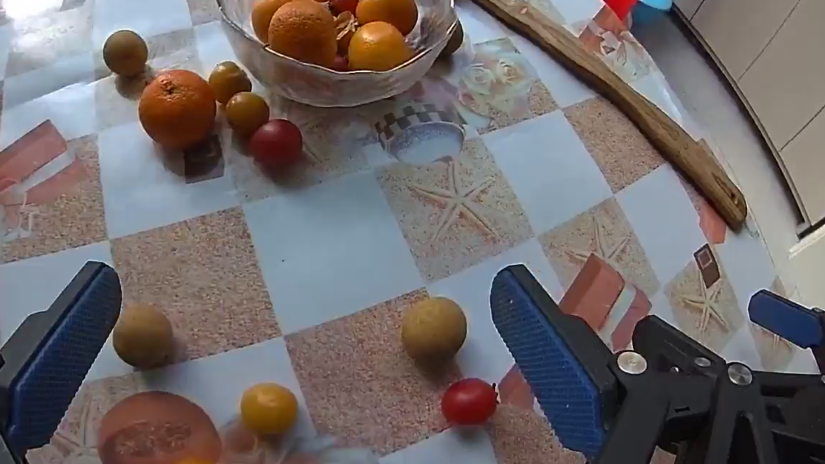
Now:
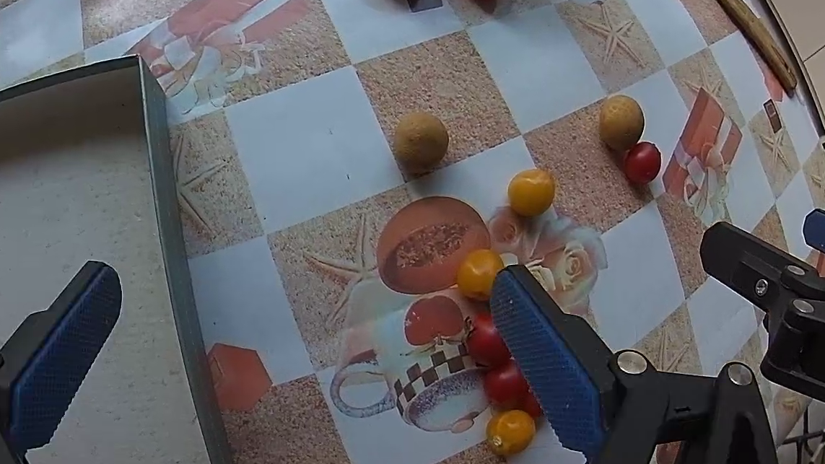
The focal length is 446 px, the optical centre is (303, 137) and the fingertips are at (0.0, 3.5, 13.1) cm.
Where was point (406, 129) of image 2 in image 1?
[119, 324]
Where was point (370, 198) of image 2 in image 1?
[98, 380]
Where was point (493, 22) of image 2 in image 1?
[279, 195]
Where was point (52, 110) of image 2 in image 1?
out of view
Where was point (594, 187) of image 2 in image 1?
[379, 402]
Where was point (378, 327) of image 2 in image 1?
out of view
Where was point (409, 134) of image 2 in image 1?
[121, 332]
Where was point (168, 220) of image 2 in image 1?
out of view
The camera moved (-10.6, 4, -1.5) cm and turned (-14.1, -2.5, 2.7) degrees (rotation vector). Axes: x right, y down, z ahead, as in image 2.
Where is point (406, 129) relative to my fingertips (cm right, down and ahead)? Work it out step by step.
In image 1: (119, 324)
Lens distortion: too large to triangulate
Depth ≈ 18.3 cm
Right of the camera = (x − centre x) × depth / focal length = (406 − 303) × 18.3 / 446 = 4.2 cm
Down from the camera = (y − centre y) × depth / focal length = (129 − 137) × 18.3 / 446 = -0.3 cm
Offset = (right, down, depth) − fingertips = (4.2, -0.3, 18.3) − (0.0, 3.5, 13.1) = (4.2, -3.8, 5.2) cm
Between the fingers? no
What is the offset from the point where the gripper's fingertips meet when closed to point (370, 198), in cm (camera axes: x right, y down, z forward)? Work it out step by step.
In image 1: (98, 380)
Lens distortion: too large to triangulate
Depth ≈ 19.4 cm
Right of the camera = (x − centre x) × depth / focal length = (370 − 303) × 19.4 / 446 = 2.9 cm
Down from the camera = (y − centre y) × depth / focal length = (198 − 137) × 19.4 / 446 = 2.7 cm
Offset = (right, down, depth) − fingertips = (2.9, 2.7, 19.4) − (0.0, 3.5, 13.1) = (2.9, -0.8, 6.3) cm
Between the fingers? no
